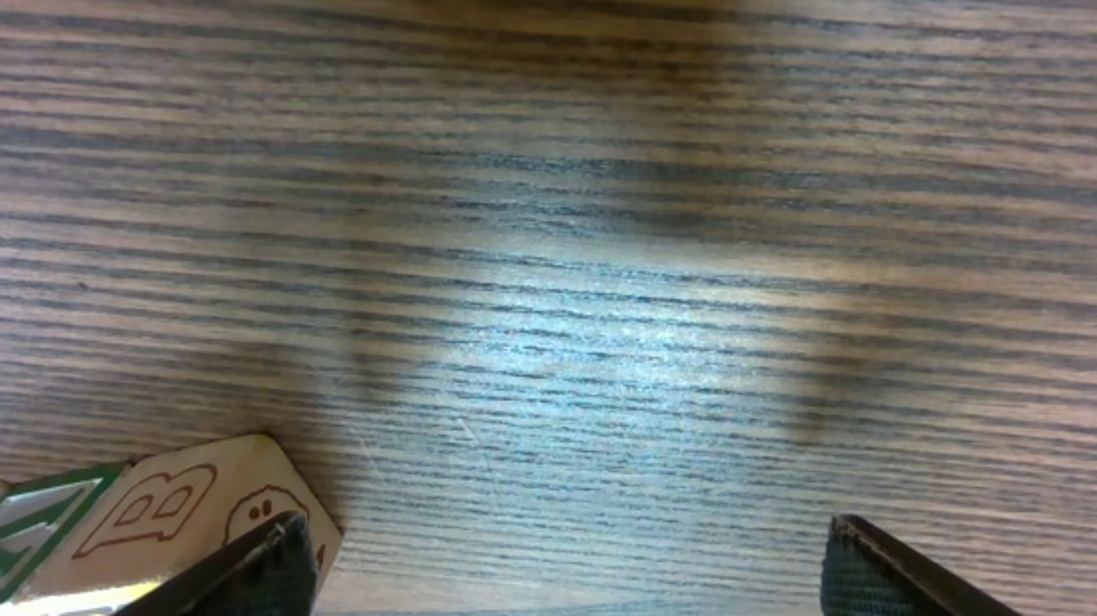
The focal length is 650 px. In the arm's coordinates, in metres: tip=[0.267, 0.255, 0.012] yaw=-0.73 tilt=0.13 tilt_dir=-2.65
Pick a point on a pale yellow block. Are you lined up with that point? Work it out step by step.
Pale yellow block: at (200, 493)
Spot straight below the gripper: (569, 454)
Error right in the image ≈ -0.059 m
Error up in the image ≈ 0.000 m
Image right, in the arm's axes = (cos(yaw), sin(yaw)) = (cos(-0.73), sin(-0.73)) = (0.745, -0.667)
Image up, in the arm's axes = (-sin(yaw), cos(yaw)) = (0.667, 0.745)
Move = error right · image right + error up · image up = -0.059 · (0.745, -0.667) + 0.000 · (0.667, 0.745) = (-0.044, 0.039) m
Goal = tip + move = (0.267, 0.255) + (-0.044, 0.039) = (0.223, 0.294) m
Distance to move = √((-0.044)² + 0.039²) = 0.059 m
Lined up (within 0.02 m)? 0.059 ≥ 0.02, so no
